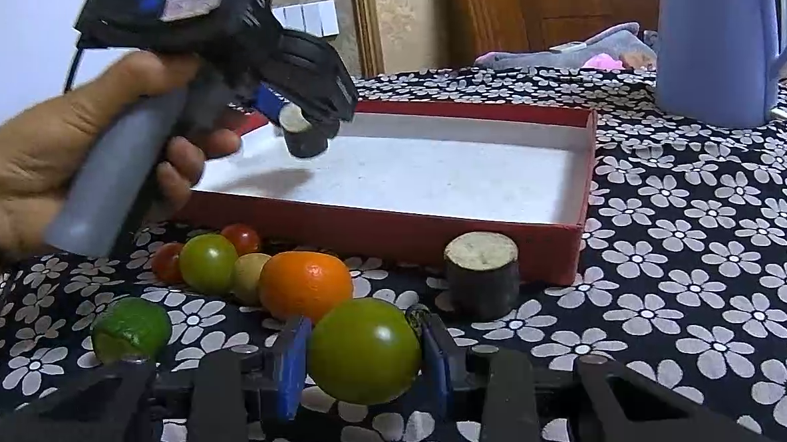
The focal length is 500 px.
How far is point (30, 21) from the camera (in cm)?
90.6
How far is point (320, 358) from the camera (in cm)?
12.5
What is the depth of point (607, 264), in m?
0.236
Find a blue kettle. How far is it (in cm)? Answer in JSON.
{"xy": [721, 62], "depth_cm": 39.1}
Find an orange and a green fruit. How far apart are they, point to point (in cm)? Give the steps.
Orange: at (296, 284), depth: about 21.2 cm
Green fruit: at (362, 359), depth: about 12.0 cm
Difference across the image: about 2.9 cm
Depth difference = 21.2 - 12.0 = 9.2 cm
Distance = sqrt(difference across the image^2 + depth difference^2) = sqrt(2.9^2 + 9.2^2) = 9.6 cm
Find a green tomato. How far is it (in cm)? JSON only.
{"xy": [134, 326], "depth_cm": 19.8}
